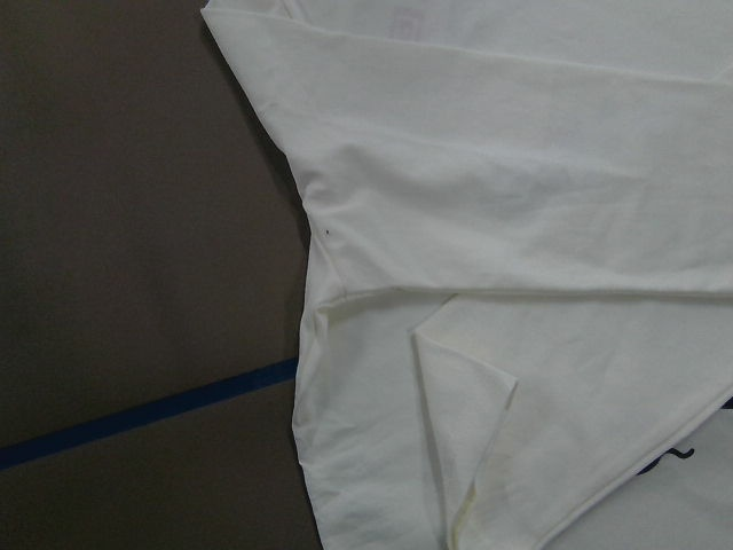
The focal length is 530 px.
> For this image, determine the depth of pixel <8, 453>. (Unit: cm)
~25.8 cm
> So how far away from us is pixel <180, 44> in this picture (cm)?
~31.5 cm
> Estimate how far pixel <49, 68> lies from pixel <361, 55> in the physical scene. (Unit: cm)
~18.1 cm
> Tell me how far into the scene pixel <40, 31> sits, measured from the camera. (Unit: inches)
~12.3 in
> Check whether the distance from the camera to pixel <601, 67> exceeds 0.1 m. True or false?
true
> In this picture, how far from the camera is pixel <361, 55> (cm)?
~31.8 cm
